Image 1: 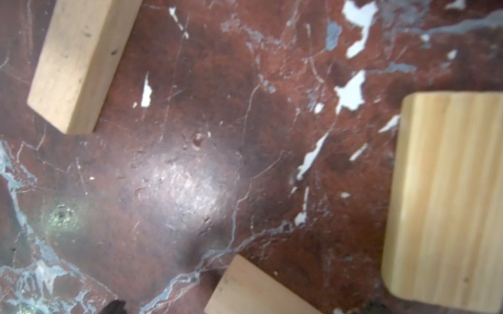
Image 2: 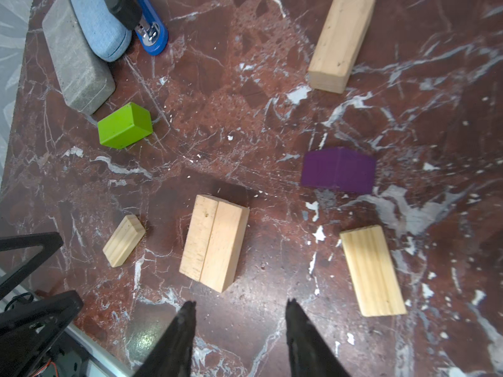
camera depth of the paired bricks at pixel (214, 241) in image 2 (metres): 0.196
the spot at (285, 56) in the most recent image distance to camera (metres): 0.214
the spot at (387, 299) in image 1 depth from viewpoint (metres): 0.100
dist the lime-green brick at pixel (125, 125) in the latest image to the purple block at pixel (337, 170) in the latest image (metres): 0.234
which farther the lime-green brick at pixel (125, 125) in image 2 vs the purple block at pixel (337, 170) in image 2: lime-green brick
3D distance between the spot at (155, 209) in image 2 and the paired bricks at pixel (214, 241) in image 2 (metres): 0.108
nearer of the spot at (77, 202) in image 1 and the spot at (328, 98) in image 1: spot at (328, 98) in image 1
